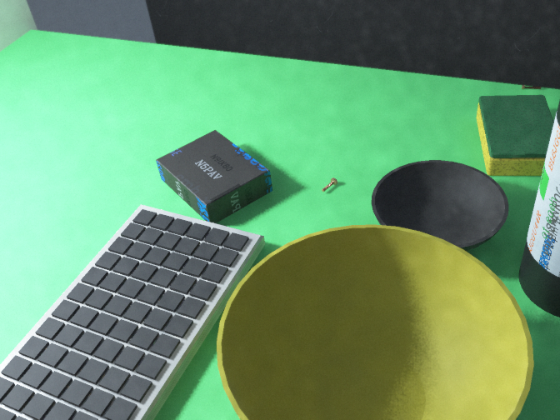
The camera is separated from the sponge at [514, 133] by 58.7 centimeters.
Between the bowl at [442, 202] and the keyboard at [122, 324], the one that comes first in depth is the keyboard.
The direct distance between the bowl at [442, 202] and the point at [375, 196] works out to 6.8 centimeters.
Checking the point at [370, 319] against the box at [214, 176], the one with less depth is the point at [370, 319].
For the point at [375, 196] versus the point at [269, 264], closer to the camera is the point at [269, 264].
